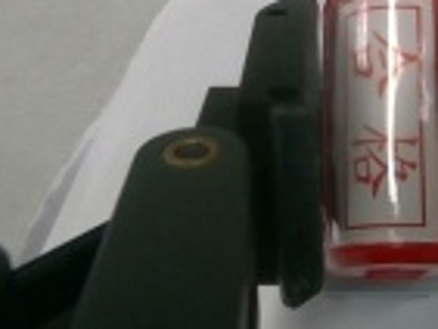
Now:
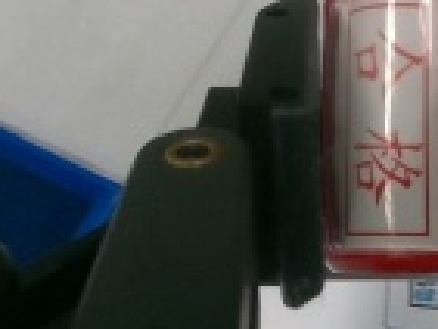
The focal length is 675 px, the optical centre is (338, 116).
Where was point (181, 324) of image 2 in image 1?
on the gripper
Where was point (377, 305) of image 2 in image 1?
hidden
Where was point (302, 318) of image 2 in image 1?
hidden
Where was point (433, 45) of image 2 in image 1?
moved
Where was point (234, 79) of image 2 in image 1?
out of view
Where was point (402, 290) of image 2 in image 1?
hidden
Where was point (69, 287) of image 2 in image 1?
on the gripper
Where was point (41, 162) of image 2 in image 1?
out of view
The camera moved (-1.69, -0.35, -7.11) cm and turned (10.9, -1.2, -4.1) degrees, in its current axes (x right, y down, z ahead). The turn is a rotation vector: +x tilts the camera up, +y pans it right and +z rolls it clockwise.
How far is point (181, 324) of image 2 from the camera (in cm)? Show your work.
Match in image 1: it moves with the camera, so can't triangulate
Estimated depth ≈ 5.6 cm
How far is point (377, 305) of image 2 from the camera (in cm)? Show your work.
Match in image 1: hidden, so can't triangulate
Estimated depth ≈ 19.7 cm
